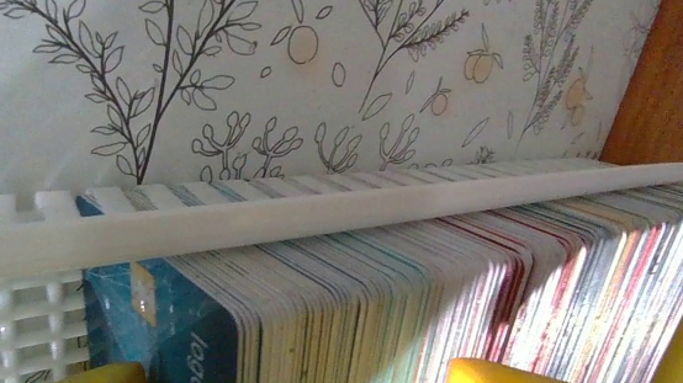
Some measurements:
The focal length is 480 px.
**If a push sent the credit cards near x=387, y=310 sliding toward the blue card near x=184, y=347, which direction would it head from the camera's viewpoint, left or right?**
Left

**In a vertically flipped version of this photo, is the blue card near x=184, y=347 on the left or right?**
Left

